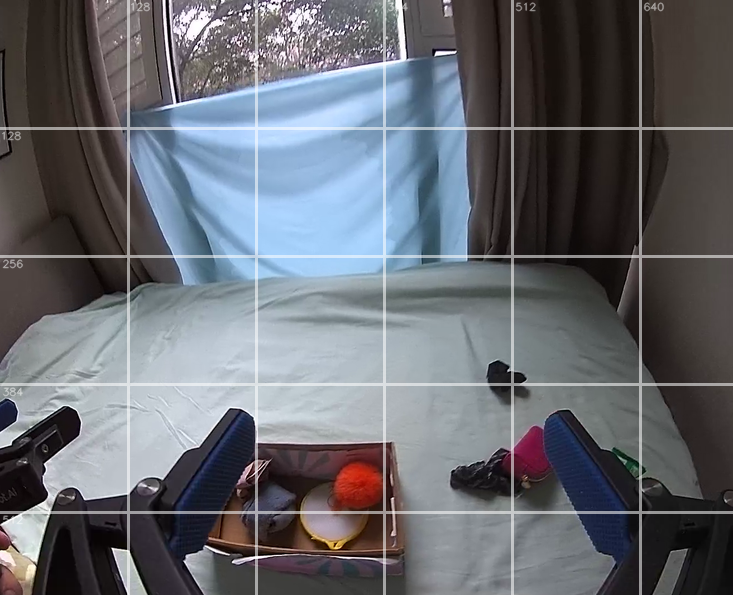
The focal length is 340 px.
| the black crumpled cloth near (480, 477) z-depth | 43.2 centimetres. |
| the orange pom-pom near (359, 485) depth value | 41.3 centimetres. |
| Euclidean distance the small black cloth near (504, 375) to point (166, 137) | 131.3 centimetres. |
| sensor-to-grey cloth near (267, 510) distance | 39.6 centimetres. |
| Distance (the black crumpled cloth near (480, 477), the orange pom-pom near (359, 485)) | 17.9 centimetres. |
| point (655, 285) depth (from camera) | 69.7 centimetres. |
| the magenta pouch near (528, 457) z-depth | 40.8 centimetres. |
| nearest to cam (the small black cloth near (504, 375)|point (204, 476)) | Point (204, 476). |
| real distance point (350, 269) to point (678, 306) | 105.7 centimetres. |
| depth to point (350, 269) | 122.9 centimetres. |
